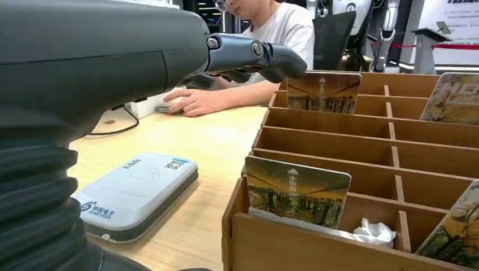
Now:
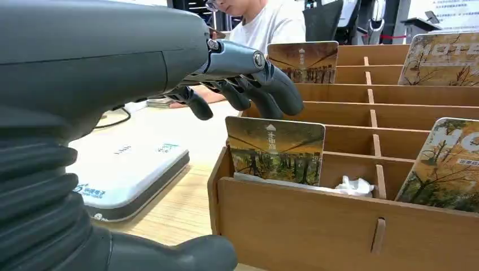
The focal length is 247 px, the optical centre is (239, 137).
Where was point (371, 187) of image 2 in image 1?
[393, 234]
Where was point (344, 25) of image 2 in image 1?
[354, 33]
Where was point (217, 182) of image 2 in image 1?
[232, 218]
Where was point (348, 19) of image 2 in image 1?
[359, 28]
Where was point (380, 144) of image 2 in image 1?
[403, 188]
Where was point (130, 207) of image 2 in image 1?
[138, 229]
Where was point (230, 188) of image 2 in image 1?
[245, 225]
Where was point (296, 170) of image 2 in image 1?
[315, 212]
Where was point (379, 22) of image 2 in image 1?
[390, 31]
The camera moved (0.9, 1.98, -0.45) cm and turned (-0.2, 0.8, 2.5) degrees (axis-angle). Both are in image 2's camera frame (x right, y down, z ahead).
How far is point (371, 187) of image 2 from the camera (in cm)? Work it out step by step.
Same point in image 1: (393, 234)
Lens distortion: small
Without the rotation = (393, 234) rotated by (0.2, -0.8, -2.5) degrees = (392, 226)
Parallax in y = 226 - 187 = 39 px
Pixels from centre = 226 - 137 = 89 px
Depth = (focal length · move down - pixels from centre · move ahead) / parallax = (247 · 1.98 - 89 · (-0.45)) / 39 = (489.06 - (-40.05)) / 39 = 529.11 / 39 = 13.6 cm
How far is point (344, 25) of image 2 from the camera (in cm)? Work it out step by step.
Same point in image 1: (354, 33)
Lens distortion: small
Without the rotation = (354, 33) rotated by (0.2, -0.8, -2.5) degrees = (345, 28)
Parallax in y = 28 - 25 = 3 px, too small to triangulate
Depth ≈ 145.2 cm
